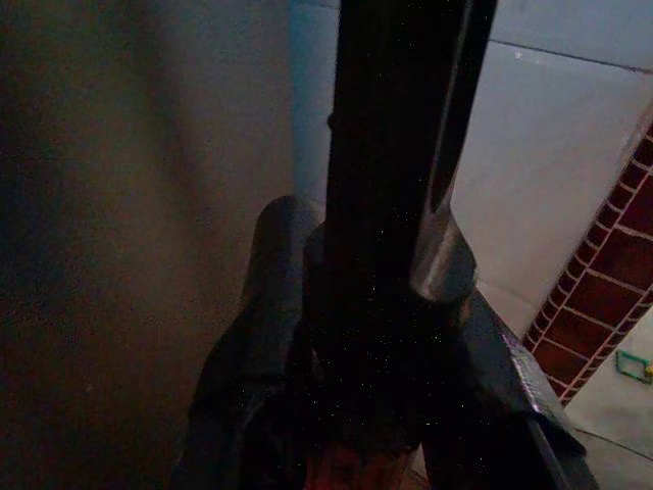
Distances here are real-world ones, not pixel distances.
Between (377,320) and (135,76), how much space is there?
0.23 m

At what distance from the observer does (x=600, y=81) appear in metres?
0.28

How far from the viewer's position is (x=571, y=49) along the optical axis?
0.28 metres

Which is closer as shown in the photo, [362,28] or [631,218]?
[362,28]

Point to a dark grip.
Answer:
(392, 184)

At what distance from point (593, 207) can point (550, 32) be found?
0.429ft

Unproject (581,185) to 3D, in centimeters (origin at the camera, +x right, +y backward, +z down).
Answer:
(19.0, -31.4, -4.4)

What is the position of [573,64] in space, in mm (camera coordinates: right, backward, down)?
(166, -283, -122)

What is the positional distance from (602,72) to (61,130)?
1.071 ft

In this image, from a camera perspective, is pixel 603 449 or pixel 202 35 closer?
pixel 202 35

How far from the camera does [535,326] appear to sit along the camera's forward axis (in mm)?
408

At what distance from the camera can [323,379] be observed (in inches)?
2.58

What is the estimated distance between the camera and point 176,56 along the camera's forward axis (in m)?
0.25

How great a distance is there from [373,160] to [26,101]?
0.649 ft

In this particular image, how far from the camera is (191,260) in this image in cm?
33.1

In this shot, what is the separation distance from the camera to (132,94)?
23.2 cm

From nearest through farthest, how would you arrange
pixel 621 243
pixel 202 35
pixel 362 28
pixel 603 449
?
pixel 362 28 → pixel 202 35 → pixel 621 243 → pixel 603 449

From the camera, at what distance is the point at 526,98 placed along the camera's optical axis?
313 millimetres
